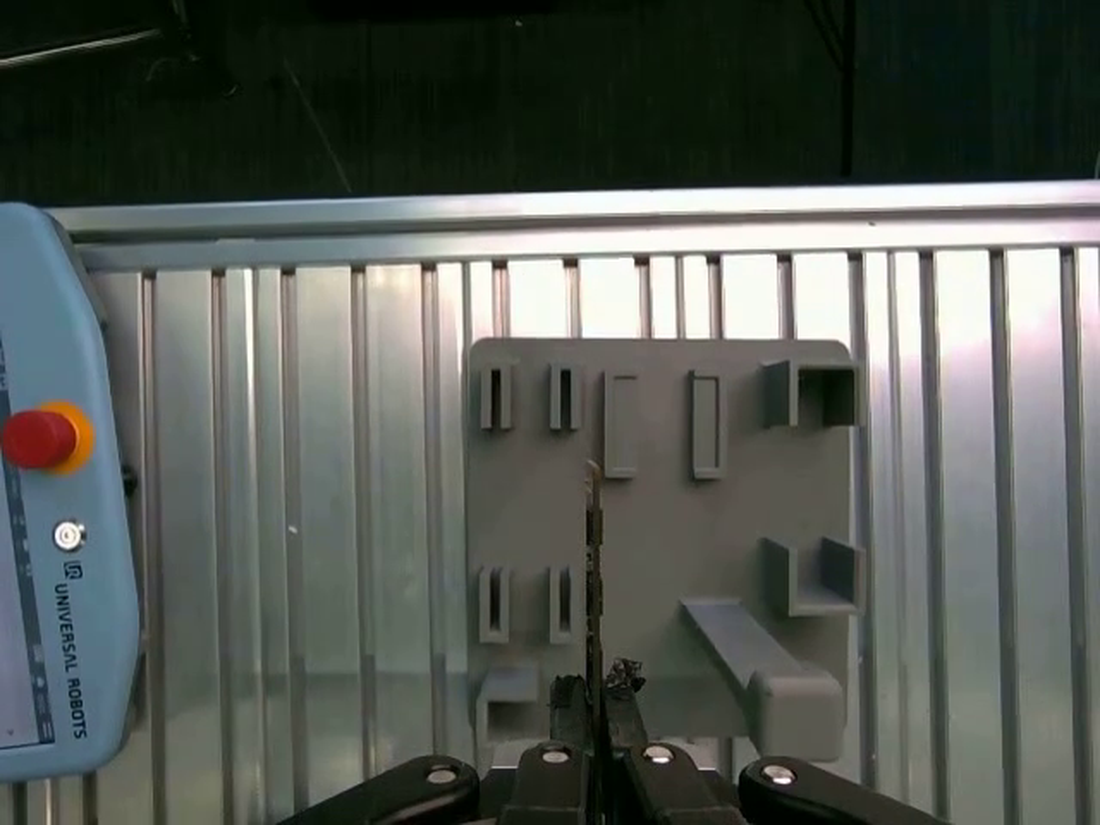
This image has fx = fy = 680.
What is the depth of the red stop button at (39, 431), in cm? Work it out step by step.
True size ≈ 2.8 cm
Opposite edges: (39, 409), (39, 468)
Size in pixels = 468 - 409 = 59 px
Depth = focal length · true size / size in pixels = 680 · 2.8 / 59 = 32.3 cm
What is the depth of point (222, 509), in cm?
37.9
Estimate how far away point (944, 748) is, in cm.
37.4
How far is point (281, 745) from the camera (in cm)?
37.9
